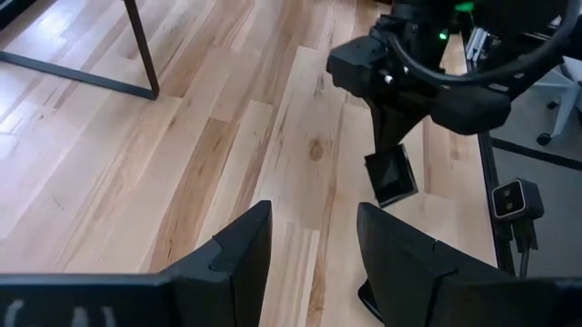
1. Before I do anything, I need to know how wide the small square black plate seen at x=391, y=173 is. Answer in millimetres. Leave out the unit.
49
